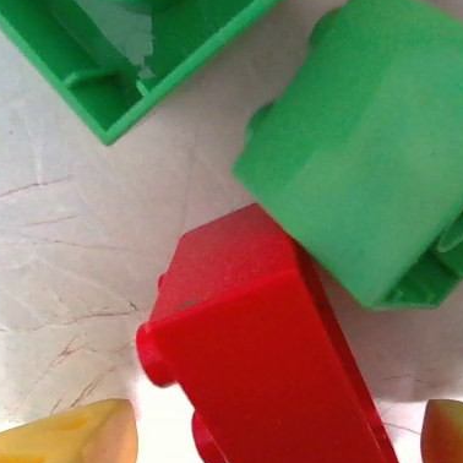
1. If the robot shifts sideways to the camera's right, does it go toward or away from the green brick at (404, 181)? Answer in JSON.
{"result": "toward"}
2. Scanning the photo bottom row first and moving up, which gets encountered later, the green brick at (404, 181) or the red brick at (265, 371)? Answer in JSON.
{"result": "the green brick"}
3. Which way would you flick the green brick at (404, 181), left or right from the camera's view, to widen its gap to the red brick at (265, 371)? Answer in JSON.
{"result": "right"}
